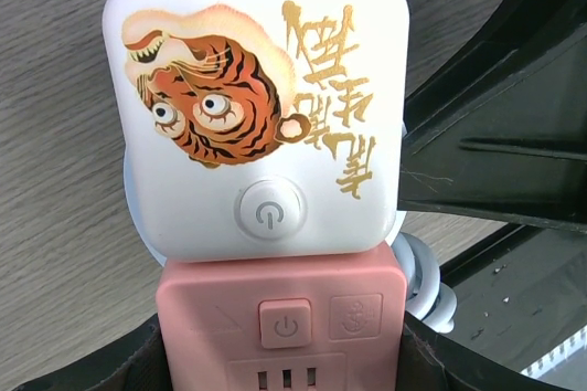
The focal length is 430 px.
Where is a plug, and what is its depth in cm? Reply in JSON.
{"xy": [283, 345], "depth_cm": 10.2}
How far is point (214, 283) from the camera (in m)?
0.096
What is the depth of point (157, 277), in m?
0.206
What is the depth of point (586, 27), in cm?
11.3
